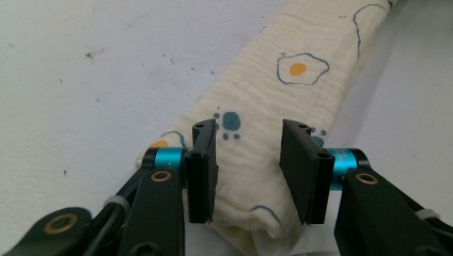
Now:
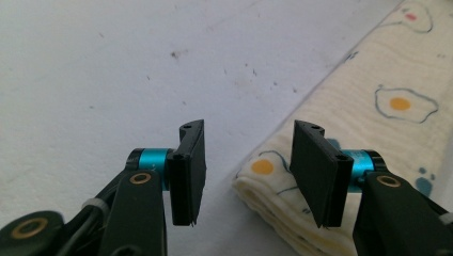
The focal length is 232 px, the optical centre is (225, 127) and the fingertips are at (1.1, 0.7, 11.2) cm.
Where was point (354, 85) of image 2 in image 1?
[257, 57]
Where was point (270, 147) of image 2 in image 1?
[173, 128]
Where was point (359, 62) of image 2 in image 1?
[264, 35]
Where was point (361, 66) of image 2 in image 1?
[266, 38]
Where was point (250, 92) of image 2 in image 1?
[166, 80]
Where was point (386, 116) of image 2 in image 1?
[284, 83]
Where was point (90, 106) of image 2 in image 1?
out of view
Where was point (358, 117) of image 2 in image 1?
[259, 87]
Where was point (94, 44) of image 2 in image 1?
[3, 55]
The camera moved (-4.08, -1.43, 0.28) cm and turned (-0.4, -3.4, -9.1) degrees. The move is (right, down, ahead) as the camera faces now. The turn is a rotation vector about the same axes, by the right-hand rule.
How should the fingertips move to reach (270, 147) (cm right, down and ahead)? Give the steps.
Match in image 1: (173, 128)
Lens distortion: small
Without the rotation = (173, 128) rotated by (0.4, 3.4, 9.1) degrees = (188, 119)
Parallax in x = 188 − 270 = -82 px
Pixels from centre = 188 − 225 = -37 px
Depth = (focal length × move right − pixels from centre × move ahead) / parallax = (232 × (-4.08) − (-37) × 0.28) / (-82) = (-946.56 − (-10.36)) / (-82) = -936.2 / (-82) = 11.4 cm
Right of the camera = (x − centre x) × depth / focal length = (270 − 225) × 11.4 / 232 = 2.2 cm
Down from the camera = (y − centre y) × depth / focal length = (147 − 127) × 11.4 / 232 = 1.0 cm
Offset = (right, down, depth) − fingertips = (2.2, 1.0, 11.4) − (1.1, 0.7, 11.2) = (1.1, 0.3, 0.2) cm
Between the fingers? yes
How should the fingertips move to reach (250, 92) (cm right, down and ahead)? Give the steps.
Match in image 1: (166, 80)
Lens distortion: small
Without the rotation = (166, 80) rotated by (0.4, 3.4, 9.1) degrees = (188, 71)
Parallax in x = 188 − 250 = -62 px
Pixels from centre = 188 − 225 = -37 px
Depth = (focal length × move right − pixels from centre × move ahead) / parallax = (232 × (-4.08) − (-37) × 0.28) / (-62) = (-946.56 − (-10.36)) / (-62) = -936.2 / (-62) = 15.1 cm
Right of the camera = (x − centre x) × depth / focal length = (250 − 225) × 15.1 / 232 = 1.6 cm
Down from the camera = (y − centre y) × depth / focal length = (92 − 127) × 15.1 / 232 = -2.3 cm
Offset = (right, down, depth) − fingertips = (1.6, -2.3, 15.1) − (1.1, 0.7, 11.2) = (0.5, -3.0, 3.9) cm
Between the fingers? no
